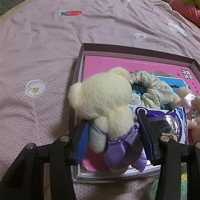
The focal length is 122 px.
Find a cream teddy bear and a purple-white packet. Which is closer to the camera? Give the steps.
Cream teddy bear: pixel (103, 96), depth ≈ 9.8 cm
Purple-white packet: pixel (166, 119), depth ≈ 13.2 cm
Compare the depths: 9.8 < 13.2
Closer: cream teddy bear
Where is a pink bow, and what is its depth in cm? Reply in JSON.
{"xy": [188, 100], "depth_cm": 16.7}
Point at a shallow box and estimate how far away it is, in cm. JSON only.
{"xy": [136, 50], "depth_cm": 25.3}
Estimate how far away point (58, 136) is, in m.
0.14
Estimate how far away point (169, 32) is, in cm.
39.3
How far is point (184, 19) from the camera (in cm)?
53.9
